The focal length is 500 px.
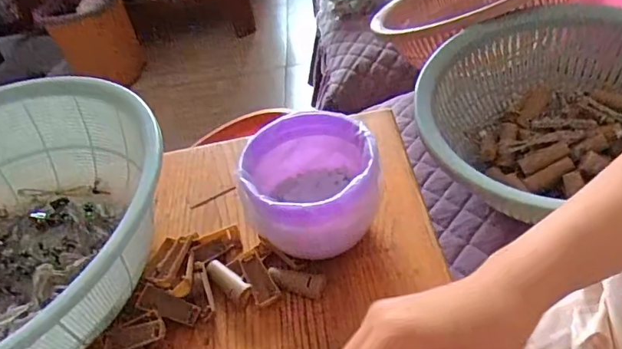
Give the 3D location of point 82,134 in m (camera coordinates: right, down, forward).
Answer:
(-0.233, -0.041, 0.509)

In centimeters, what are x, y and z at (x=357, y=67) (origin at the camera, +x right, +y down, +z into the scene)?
(7.5, -17.3, 81.3)

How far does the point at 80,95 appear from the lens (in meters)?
0.48

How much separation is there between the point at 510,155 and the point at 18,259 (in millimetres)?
500

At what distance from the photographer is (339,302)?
1.289 ft

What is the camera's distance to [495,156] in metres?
0.55

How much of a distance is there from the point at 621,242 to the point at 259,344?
0.834 feet

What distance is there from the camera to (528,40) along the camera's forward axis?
0.58m

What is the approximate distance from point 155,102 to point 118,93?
1.30 metres

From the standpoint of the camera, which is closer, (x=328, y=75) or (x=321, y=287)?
(x=321, y=287)

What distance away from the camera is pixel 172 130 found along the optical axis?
69.28 inches

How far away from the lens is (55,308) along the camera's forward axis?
0.30 m

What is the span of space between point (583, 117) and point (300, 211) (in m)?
0.36

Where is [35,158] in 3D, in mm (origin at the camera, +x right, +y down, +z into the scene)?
(-290, -17, 525)

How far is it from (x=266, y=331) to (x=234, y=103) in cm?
141.5

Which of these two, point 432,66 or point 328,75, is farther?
point 328,75

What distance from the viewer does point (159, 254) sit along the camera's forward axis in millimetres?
450

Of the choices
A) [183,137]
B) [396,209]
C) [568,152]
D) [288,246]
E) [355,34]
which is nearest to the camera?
[288,246]

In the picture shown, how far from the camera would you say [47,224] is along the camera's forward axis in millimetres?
496

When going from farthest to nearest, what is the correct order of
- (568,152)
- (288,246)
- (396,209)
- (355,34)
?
(355,34)
(568,152)
(396,209)
(288,246)

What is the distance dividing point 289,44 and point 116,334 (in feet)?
5.00

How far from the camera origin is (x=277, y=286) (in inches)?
15.99

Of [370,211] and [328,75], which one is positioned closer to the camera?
[370,211]
